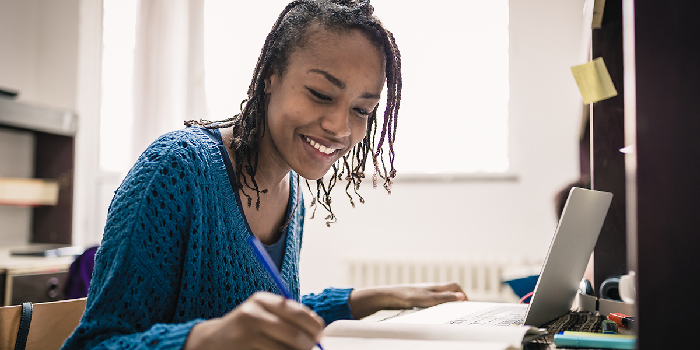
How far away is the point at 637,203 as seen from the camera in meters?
0.46

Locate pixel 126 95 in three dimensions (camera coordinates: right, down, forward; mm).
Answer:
(-1418, -502, 3148)

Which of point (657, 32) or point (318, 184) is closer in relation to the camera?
point (657, 32)

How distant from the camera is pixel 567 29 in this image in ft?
8.47

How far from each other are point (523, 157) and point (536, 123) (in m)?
0.19

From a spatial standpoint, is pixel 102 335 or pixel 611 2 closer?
pixel 102 335

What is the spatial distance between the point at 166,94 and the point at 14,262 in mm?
1244

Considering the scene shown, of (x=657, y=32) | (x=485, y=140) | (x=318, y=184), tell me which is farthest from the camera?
(x=485, y=140)

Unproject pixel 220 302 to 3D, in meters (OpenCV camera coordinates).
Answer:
(-0.20, 0.20, 0.76)

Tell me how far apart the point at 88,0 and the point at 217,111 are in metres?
1.09

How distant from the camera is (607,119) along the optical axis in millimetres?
1037

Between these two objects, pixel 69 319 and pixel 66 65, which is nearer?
pixel 69 319

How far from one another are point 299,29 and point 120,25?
2.77 meters

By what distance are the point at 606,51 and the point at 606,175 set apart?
256 mm

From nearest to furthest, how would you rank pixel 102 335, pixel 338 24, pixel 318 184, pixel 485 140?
1. pixel 102 335
2. pixel 338 24
3. pixel 318 184
4. pixel 485 140

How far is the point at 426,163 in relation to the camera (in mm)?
2773

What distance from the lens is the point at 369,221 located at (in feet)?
9.25

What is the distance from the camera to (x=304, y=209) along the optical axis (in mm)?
1204

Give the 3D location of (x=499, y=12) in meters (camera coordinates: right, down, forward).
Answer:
(0.82, -0.89, 2.70)

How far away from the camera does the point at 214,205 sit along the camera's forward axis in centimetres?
76

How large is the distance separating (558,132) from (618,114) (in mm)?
1641

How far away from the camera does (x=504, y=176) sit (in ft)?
8.62

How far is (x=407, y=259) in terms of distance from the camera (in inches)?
103
